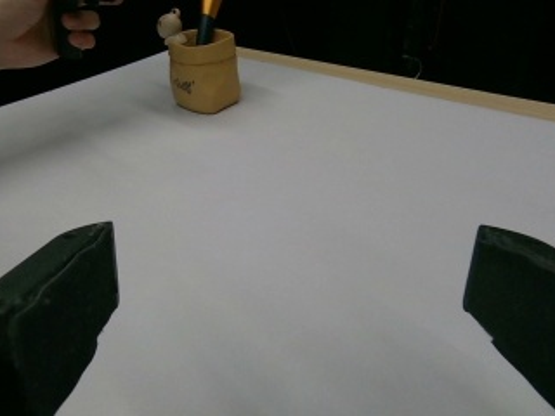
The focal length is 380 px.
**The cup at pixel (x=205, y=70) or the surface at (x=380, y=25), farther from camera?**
The surface at (x=380, y=25)

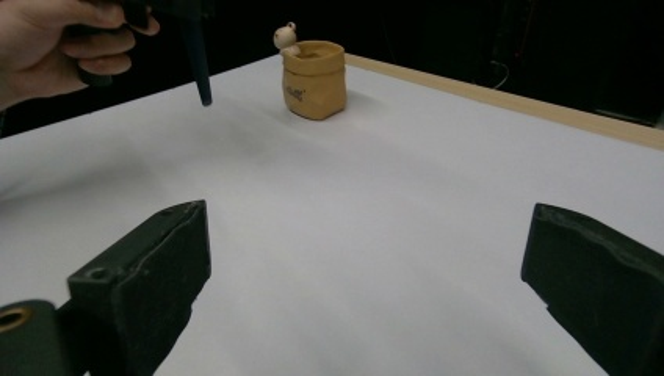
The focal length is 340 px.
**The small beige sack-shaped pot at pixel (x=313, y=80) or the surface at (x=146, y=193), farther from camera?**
The small beige sack-shaped pot at pixel (x=313, y=80)

